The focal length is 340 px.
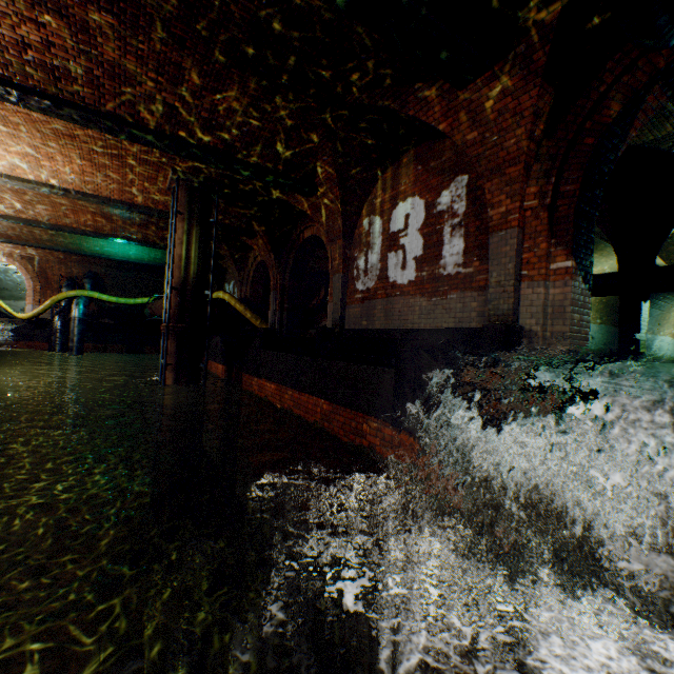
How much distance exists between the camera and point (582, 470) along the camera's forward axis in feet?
8.71

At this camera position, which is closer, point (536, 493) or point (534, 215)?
point (536, 493)

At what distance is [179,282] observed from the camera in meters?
9.60

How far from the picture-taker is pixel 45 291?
21297 millimetres

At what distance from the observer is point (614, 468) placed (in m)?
2.49

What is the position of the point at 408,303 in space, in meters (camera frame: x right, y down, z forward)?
(1.57, -0.73, 7.45)

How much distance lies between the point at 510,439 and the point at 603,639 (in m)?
1.52

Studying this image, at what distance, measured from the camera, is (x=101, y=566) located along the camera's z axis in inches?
312

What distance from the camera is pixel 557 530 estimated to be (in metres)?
2.85

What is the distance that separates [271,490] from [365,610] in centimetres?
358

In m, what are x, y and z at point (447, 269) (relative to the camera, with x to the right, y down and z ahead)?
(2.15, -1.33, 6.59)

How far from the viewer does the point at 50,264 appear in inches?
842

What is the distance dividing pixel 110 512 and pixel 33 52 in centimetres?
1120

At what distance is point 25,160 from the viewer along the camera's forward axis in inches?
353

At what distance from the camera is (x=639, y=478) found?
7.75 feet

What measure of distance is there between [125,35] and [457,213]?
610 centimetres

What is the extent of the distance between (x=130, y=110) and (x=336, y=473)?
25.3 feet

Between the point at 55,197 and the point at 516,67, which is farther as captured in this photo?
the point at 55,197

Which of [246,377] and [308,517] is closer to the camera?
[308,517]

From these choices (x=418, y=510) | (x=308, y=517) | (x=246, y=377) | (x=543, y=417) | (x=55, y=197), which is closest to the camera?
(x=543, y=417)

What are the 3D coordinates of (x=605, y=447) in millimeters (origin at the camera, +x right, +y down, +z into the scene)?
(2220, 911, 2791)

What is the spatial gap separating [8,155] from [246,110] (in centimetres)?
713

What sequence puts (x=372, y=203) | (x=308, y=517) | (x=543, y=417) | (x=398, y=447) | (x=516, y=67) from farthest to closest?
1. (x=372, y=203)
2. (x=308, y=517)
3. (x=516, y=67)
4. (x=398, y=447)
5. (x=543, y=417)
